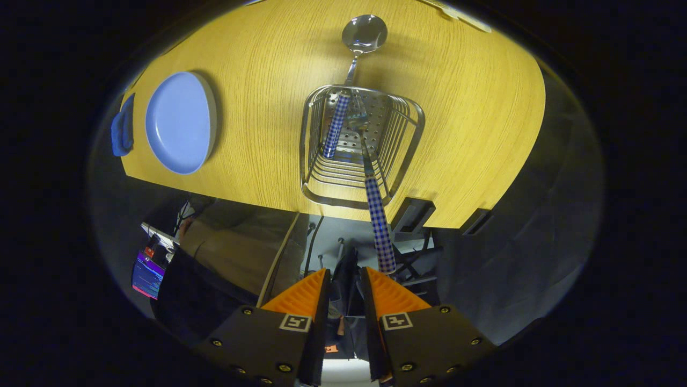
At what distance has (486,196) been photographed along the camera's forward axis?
0.283 m

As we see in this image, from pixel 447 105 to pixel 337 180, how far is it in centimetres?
20.1

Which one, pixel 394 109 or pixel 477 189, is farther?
pixel 477 189

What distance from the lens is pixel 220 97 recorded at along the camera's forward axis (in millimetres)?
152

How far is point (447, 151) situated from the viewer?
0.716ft

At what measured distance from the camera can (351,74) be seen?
14.5 cm

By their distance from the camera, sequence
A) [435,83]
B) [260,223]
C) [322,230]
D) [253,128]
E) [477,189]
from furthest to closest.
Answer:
[322,230] → [260,223] → [477,189] → [253,128] → [435,83]

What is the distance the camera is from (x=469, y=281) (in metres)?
0.650

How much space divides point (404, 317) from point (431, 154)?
23.3 cm

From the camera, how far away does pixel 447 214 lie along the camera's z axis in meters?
0.321

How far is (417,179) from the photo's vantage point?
10.18 inches

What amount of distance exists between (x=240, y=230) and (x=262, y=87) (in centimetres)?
33.8

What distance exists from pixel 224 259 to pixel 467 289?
1023mm

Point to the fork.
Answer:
(375, 198)

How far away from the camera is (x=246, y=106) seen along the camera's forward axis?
171mm

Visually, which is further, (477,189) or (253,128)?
(477,189)

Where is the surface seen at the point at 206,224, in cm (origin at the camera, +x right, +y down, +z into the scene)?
(-34.5, 6.7, 32.4)

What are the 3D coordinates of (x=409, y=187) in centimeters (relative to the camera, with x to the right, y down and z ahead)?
(10.0, -2.4, 27.1)

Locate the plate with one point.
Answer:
(179, 122)

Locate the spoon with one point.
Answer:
(357, 58)

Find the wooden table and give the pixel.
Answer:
[257,70]
